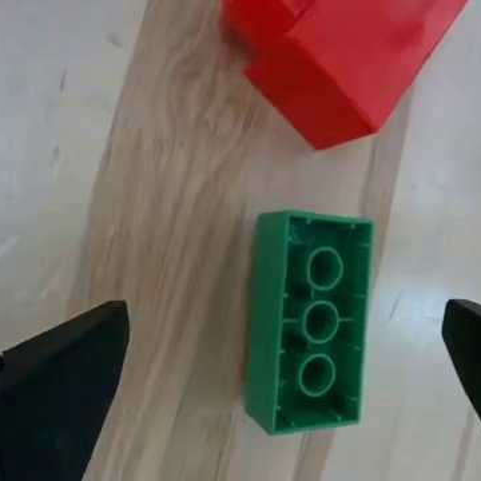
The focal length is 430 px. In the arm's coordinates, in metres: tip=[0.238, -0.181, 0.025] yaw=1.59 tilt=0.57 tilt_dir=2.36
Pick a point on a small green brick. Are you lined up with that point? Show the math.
Small green brick: pixel (310, 322)
Going straight down, the gripper lands at: (262, 312)
Offset right in the image ~ 0.016 m
Offset up in the image ~ -0.003 m
Image right, in the arm's axes = (cos(yaw), sin(yaw)) = (cos(1.59), sin(1.59)) = (-0.019, 1.000)
Image up, in the arm's axes = (-sin(yaw), cos(yaw)) = (-1.000, -0.019)
Move = offset right * image right + offset up * image up = 0.016 * (-0.019, 1.000) + (-0.003) * (-1.000, -0.019) = (0.003, 0.016) m
Target = tip + move = (0.238, -0.181) + (0.003, 0.016) = (0.241, -0.165) m
Length of the move = sqrt(0.003**2 + 0.016**2) = 0.016 m
Lined up (within 0.02 m)? 0.016 < 0.02, so yes
